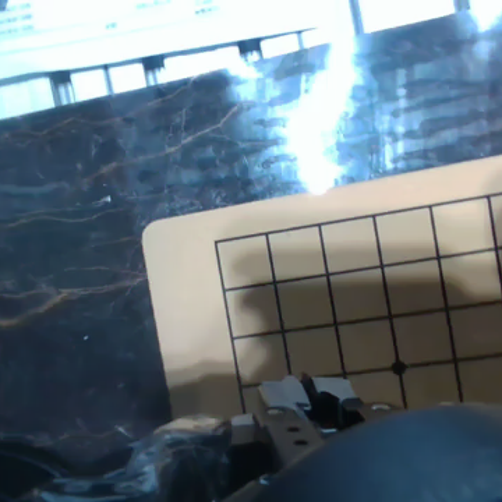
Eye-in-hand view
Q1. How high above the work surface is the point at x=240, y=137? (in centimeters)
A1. 0.0 cm

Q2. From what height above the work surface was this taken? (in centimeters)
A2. 26.2 cm

